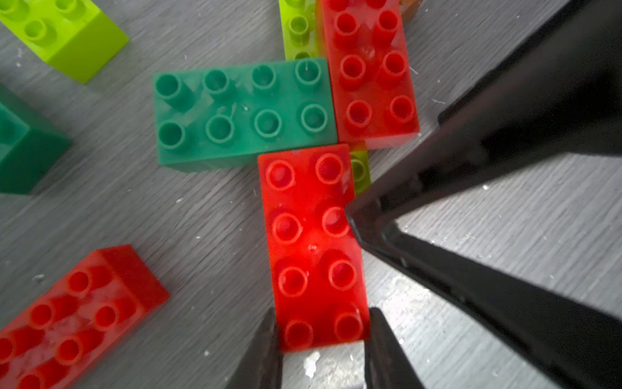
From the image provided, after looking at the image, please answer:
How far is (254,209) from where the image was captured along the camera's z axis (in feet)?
0.40

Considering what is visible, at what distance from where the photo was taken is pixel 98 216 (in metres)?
0.12

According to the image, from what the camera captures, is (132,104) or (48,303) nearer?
(48,303)

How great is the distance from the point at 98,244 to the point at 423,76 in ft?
0.60

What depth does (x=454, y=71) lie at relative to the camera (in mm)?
132

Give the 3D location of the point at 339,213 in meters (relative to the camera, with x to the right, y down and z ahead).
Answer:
(0.010, 0.006, 0.082)

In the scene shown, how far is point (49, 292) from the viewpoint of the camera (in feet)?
0.32

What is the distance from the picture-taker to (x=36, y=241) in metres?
0.12

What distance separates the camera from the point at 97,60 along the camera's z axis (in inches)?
4.62

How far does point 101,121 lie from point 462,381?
0.21m

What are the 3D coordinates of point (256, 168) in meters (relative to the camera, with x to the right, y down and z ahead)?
(-0.027, -0.013, 0.122)

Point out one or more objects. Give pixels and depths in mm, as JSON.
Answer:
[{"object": "red brick", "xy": [312, 241], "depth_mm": 82}, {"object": "dark green brick", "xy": [244, 109], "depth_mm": 88}]

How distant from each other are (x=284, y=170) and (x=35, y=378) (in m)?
0.11

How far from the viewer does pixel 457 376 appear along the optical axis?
11.9 centimetres

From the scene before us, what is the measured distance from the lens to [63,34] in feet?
0.34

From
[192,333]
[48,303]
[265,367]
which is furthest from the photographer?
[192,333]

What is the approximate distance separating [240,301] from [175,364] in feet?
0.12

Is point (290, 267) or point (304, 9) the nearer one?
point (290, 267)
